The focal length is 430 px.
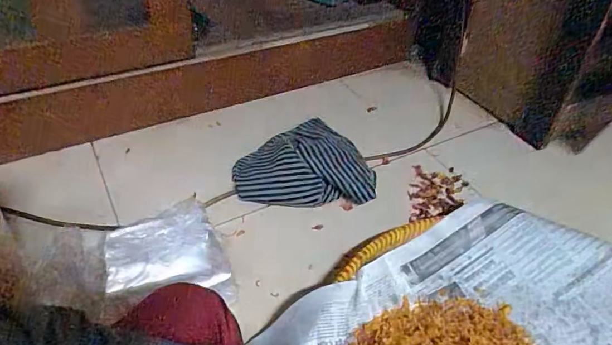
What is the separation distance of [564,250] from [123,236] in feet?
1.963

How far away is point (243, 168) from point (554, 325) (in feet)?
1.681

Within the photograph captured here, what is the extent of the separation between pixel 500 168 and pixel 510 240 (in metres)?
0.335

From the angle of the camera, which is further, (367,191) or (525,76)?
(525,76)

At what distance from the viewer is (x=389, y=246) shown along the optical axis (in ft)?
1.983

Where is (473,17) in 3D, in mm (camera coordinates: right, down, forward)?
(275, -255, 705)

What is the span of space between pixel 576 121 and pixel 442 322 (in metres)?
0.539

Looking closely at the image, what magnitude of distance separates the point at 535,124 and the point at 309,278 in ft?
1.864

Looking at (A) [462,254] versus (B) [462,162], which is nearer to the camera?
(A) [462,254]

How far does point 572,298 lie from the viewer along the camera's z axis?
57.4 centimetres

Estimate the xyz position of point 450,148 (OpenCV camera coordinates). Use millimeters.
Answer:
(298, -49, 889)

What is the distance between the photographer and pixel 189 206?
1.881ft

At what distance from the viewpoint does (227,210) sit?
0.705 metres

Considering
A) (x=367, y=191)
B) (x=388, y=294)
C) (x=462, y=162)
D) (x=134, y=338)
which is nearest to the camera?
(x=134, y=338)

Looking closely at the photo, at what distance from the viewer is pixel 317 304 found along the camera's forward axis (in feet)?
1.648

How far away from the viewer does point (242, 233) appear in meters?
0.678

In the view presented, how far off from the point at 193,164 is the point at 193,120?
9.0 centimetres

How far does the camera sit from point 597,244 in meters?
0.607

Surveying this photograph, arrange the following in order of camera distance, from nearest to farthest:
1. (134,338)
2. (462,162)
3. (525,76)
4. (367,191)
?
(134,338) → (367,191) → (525,76) → (462,162)

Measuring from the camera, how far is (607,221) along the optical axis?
88.4cm

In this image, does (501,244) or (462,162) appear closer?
(501,244)

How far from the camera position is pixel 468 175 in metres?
0.923

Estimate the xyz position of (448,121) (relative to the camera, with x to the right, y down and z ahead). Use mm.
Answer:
(289, -102, 868)
